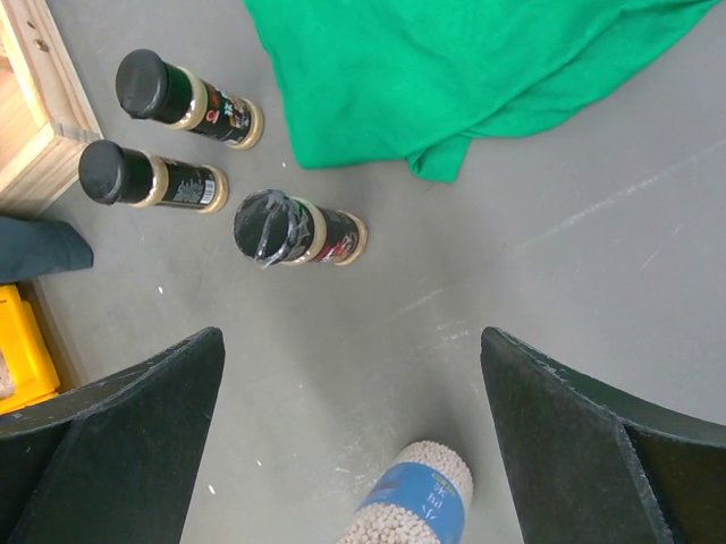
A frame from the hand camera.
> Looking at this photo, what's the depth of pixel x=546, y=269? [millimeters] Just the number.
283
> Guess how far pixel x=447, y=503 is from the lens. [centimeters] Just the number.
25.4
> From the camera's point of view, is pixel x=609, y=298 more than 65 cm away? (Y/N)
N
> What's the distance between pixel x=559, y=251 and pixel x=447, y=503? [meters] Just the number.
0.167
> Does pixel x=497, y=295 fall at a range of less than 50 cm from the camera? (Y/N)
Y
